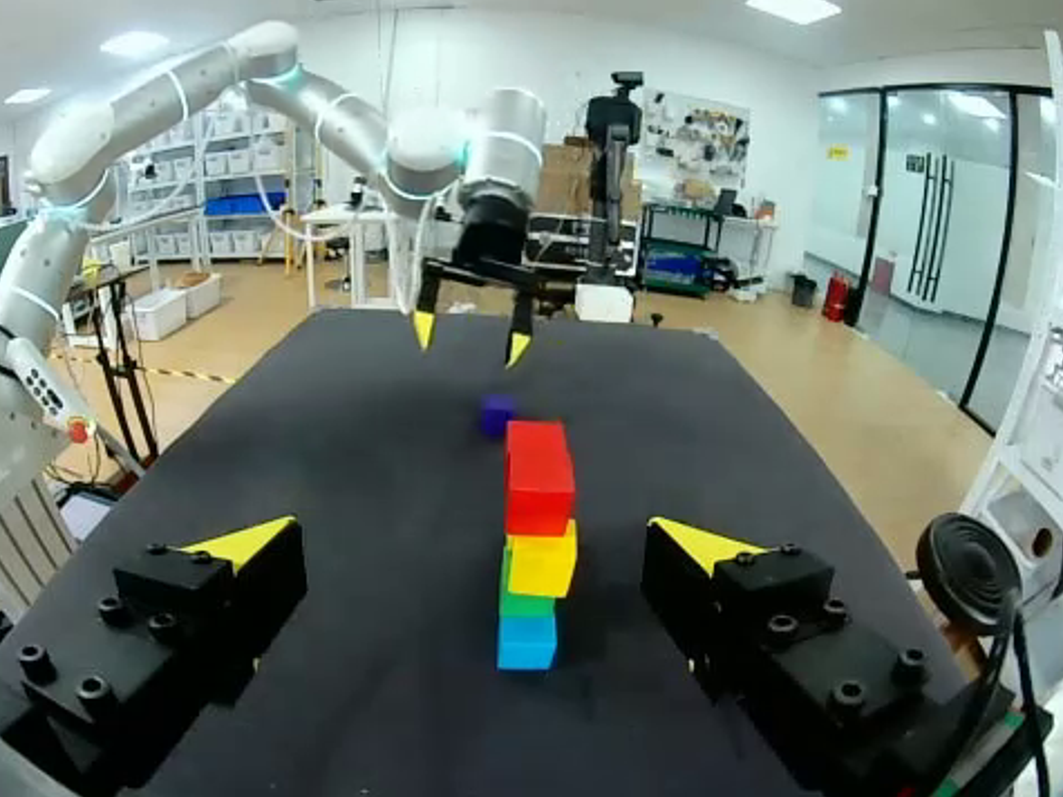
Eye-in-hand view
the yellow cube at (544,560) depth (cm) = 21
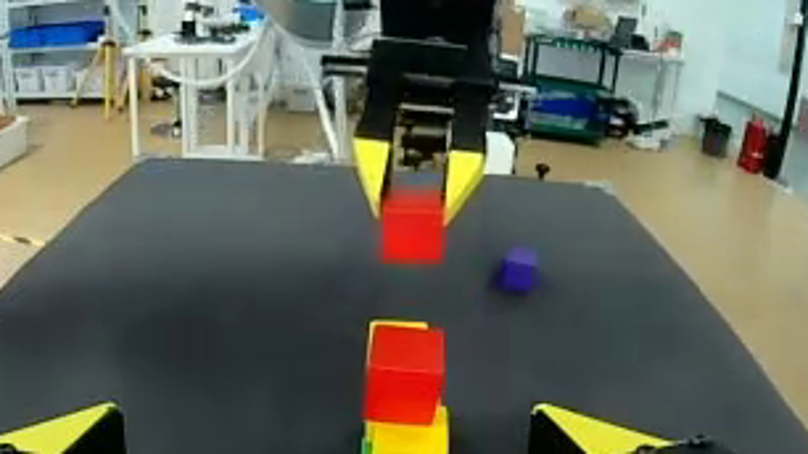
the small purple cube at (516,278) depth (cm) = 49
